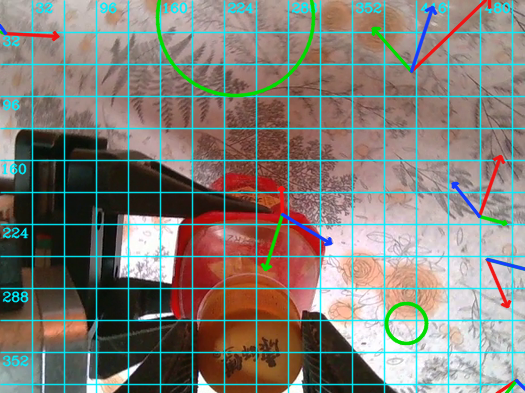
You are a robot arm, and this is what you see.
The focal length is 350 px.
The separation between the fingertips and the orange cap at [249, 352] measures 0.2in.
